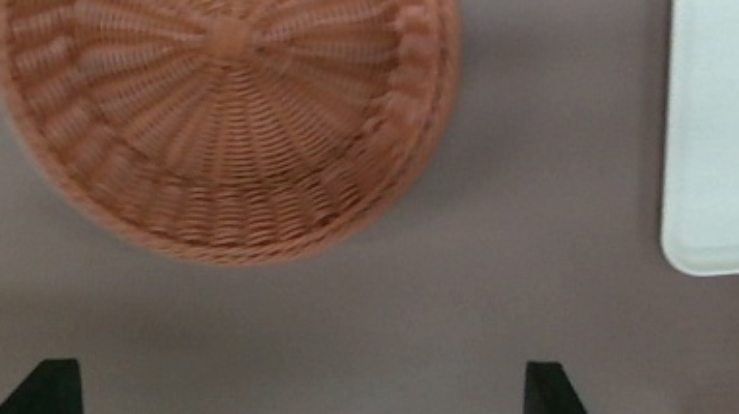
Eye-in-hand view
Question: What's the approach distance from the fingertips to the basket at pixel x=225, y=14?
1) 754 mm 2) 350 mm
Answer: 2

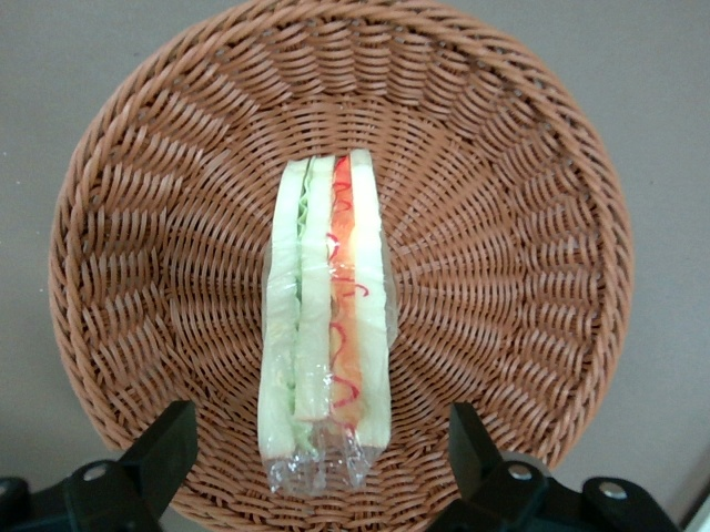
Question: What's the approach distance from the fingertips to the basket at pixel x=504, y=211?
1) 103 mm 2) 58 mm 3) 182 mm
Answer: 1

